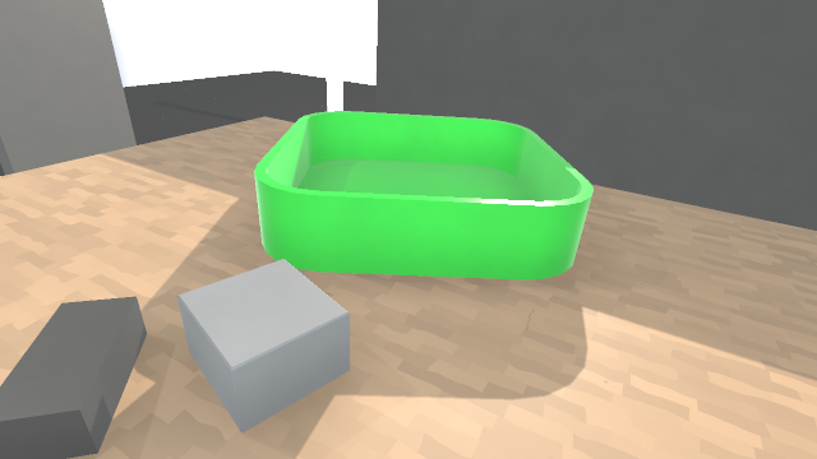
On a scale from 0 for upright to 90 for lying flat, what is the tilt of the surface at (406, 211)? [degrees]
0 deg
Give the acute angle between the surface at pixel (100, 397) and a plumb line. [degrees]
0 deg
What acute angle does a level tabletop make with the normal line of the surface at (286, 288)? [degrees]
90 deg
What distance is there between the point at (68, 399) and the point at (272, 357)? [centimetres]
7.3 centimetres
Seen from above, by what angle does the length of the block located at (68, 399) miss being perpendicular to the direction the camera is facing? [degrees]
75 deg
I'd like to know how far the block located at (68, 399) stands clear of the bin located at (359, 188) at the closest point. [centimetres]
9.1 centimetres
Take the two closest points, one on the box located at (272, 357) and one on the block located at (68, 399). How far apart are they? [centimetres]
2.4 centimetres
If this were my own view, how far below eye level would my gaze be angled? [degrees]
27 deg
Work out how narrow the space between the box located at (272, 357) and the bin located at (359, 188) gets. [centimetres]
4.4 centimetres
